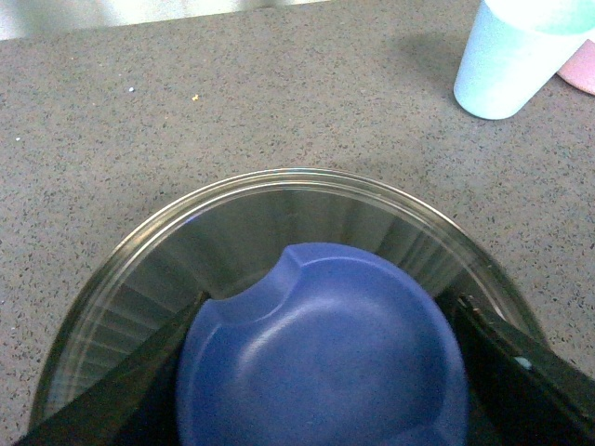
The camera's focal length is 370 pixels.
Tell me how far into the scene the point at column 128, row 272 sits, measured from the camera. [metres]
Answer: 0.138 m
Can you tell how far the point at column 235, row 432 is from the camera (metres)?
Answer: 0.075 m
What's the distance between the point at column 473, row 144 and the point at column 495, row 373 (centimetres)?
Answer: 26.4 cm
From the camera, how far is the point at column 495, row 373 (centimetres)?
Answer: 7.4 cm
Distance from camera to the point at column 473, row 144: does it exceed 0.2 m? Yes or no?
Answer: yes
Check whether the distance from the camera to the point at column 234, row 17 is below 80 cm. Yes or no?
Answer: yes
